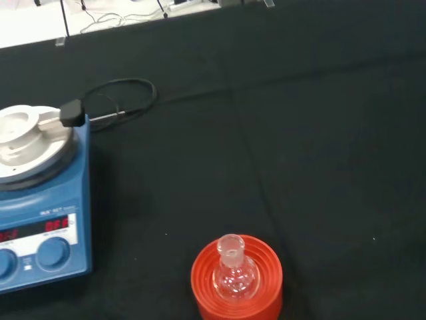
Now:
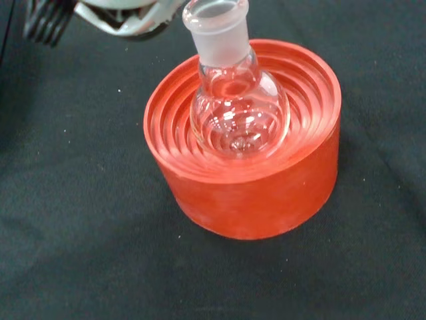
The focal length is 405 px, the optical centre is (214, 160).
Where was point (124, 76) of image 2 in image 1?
[168, 223]
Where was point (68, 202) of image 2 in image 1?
[142, 307]
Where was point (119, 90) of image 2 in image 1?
[166, 234]
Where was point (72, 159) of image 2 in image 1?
[141, 279]
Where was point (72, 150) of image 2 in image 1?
[141, 273]
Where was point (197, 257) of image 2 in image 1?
out of view
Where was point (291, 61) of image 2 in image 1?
[262, 250]
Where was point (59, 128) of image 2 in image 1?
[132, 256]
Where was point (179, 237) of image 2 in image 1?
out of view
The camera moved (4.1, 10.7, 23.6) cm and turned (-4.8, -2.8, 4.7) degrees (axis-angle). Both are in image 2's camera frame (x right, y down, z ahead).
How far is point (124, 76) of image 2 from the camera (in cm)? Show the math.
Same point in image 1: (168, 223)
Lens distortion: small
Without the rotation = (168, 223) rotated by (4.8, 2.8, -4.7) degrees = (192, 191)
Parallax in y = 191 - 76 = 115 px
Pixels from centre = 191 - 160 = 31 px
Depth = (focal length · move down - pixels from centre · move ahead) / parallax = (405 · 10.7 - 31 · 23.6) / 115 = (4333.5 - 731.6) / 115 = 3601.9 / 115 = 31.3 cm
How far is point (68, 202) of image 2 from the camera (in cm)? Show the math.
Same point in image 1: (142, 307)
Lens distortion: small
Without the rotation = (142, 307) rotated by (4.8, 2.8, -4.7) degrees = (174, 273)
Parallax in x = 174 - 68 = 106 px
Pixels from centre = 174 - 214 = -40 px
Depth = (focal length · move right - pixels from centre · move ahead) / parallax = (405 · 4.1 - (-40) · 23.6) / 106 = (1660.5 - (-944)) / 106 = 2604.5 / 106 = 24.6 cm
